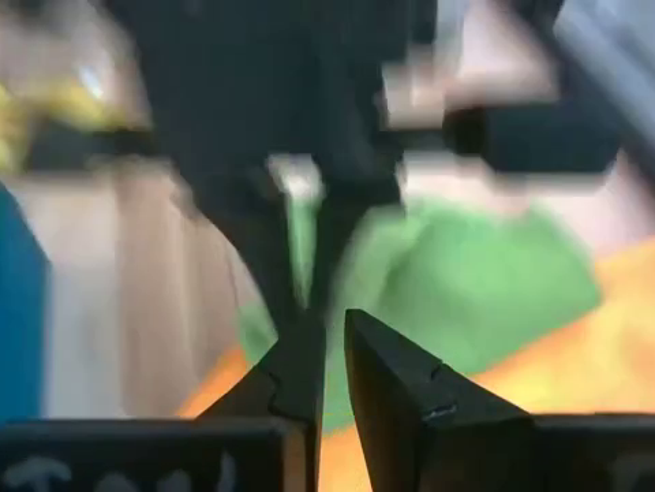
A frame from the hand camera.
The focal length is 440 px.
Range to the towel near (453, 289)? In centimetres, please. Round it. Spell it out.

twenty-seven centimetres

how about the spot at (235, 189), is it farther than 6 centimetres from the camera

yes

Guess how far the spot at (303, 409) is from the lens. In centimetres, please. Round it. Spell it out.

six centimetres

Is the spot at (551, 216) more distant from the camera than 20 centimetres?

yes

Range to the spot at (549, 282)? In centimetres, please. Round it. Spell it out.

twenty-seven centimetres

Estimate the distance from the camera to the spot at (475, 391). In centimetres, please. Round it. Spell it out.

seven centimetres

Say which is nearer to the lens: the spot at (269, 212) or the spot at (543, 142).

the spot at (543, 142)

